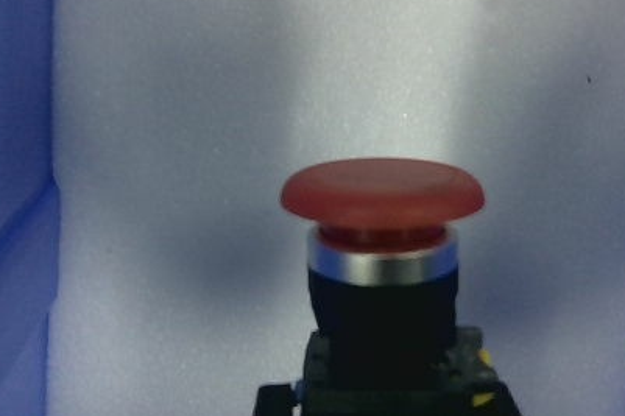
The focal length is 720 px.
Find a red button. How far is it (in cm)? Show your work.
Position in the image: (371, 203)
Edges: (282, 204), (482, 204)
Apparent size = 482 - 282 = 200 px
Real size ≈ 4.5 cm
Depth = focal length × real size / apparent size = 720 × 4.5 / 200 = 16.2 cm
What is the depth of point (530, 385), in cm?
21.8
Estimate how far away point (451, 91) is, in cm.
18.7
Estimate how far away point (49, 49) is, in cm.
17.2
